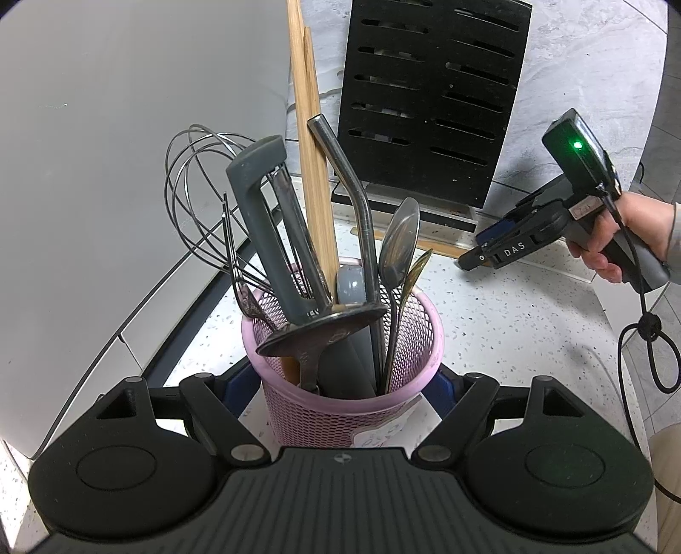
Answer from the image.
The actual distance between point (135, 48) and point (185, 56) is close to 4.2 cm.
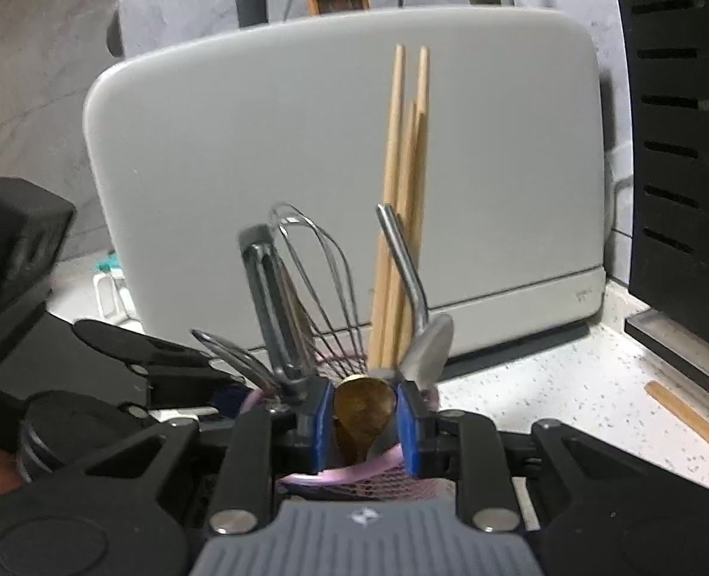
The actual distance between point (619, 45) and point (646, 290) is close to 19.1 cm.
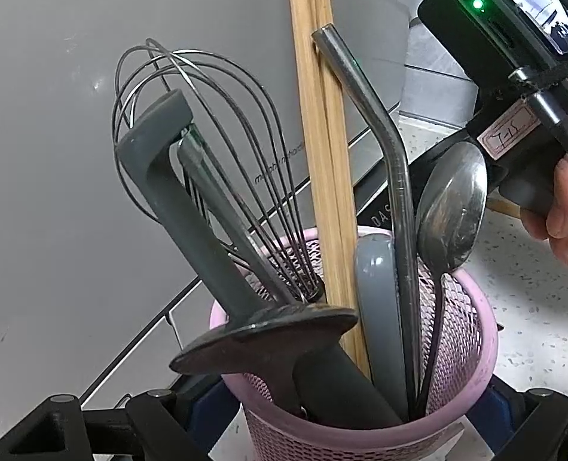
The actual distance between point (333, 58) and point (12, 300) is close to 11.7 cm.
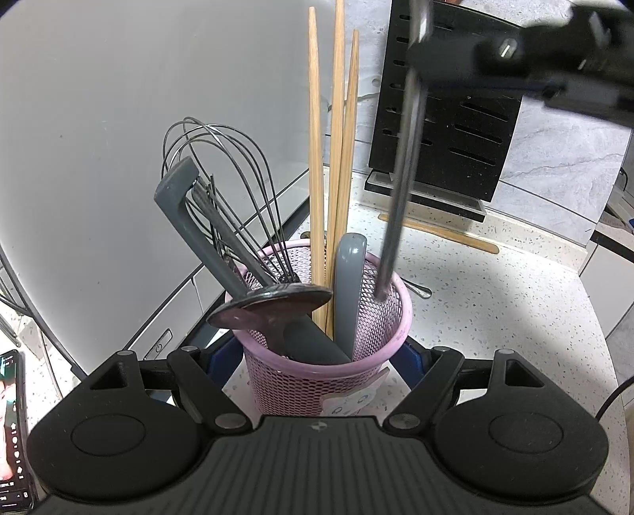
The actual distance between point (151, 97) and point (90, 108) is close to 3.3 cm.
